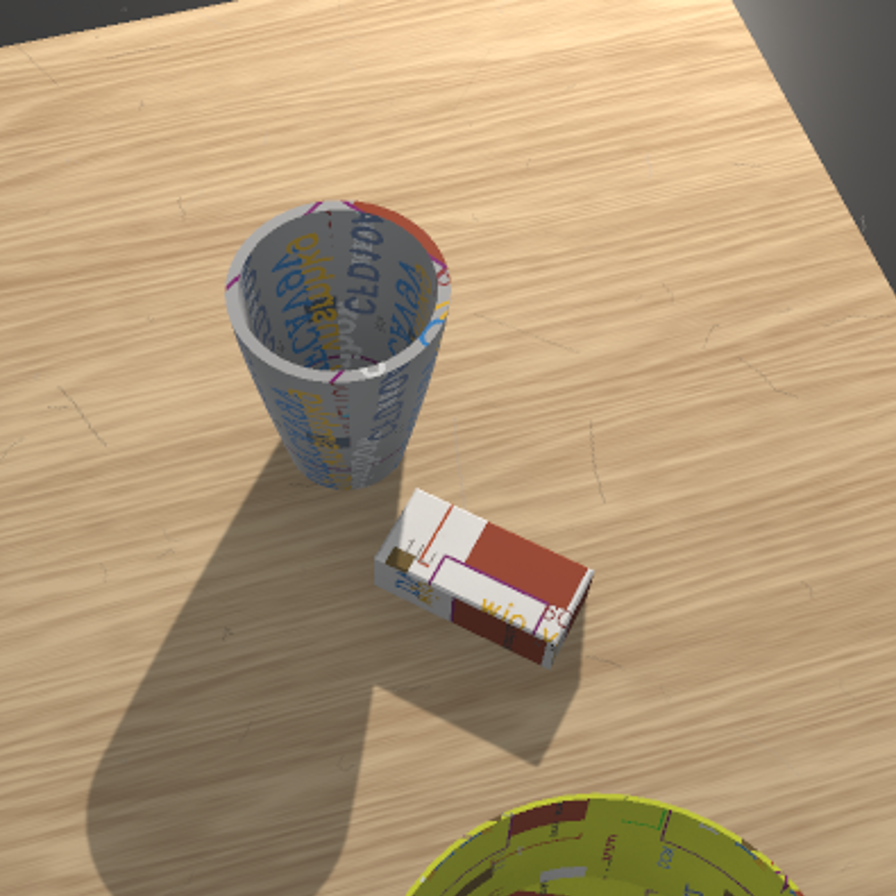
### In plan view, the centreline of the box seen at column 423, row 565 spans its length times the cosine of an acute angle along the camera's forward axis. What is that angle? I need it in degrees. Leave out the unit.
66

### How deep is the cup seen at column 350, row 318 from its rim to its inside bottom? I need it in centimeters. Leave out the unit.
6.9

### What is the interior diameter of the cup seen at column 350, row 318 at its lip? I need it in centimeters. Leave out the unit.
5.1

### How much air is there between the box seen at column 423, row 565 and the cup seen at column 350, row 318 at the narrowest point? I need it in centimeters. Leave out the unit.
1.3

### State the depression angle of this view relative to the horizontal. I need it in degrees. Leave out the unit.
59

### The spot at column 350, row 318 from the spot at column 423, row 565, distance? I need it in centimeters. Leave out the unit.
7.7

